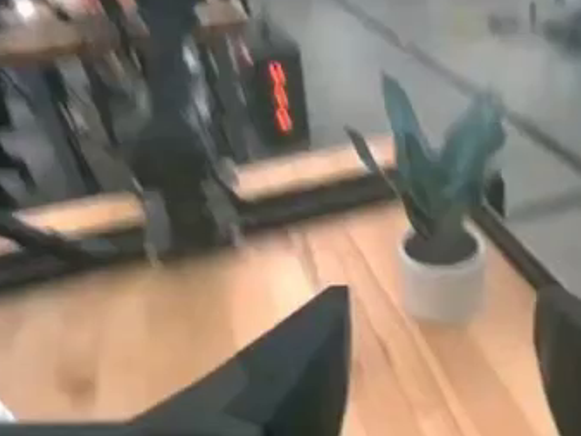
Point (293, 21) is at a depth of 4.62 m.
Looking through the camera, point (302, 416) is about 0.07 m away.
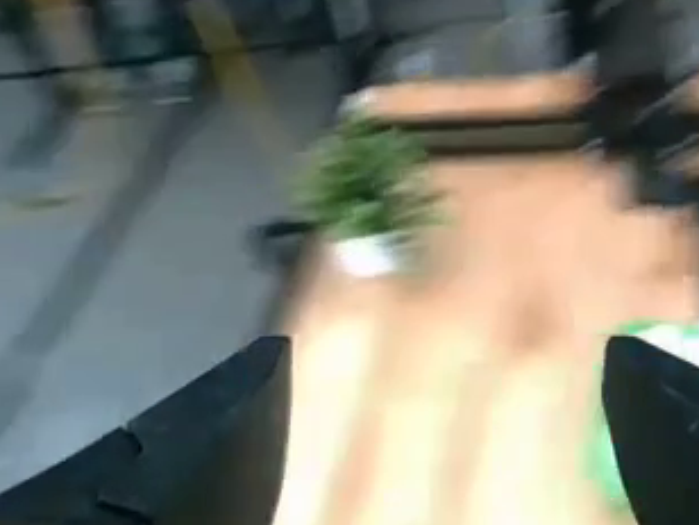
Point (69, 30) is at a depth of 3.66 m.
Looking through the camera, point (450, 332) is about 0.76 m away.
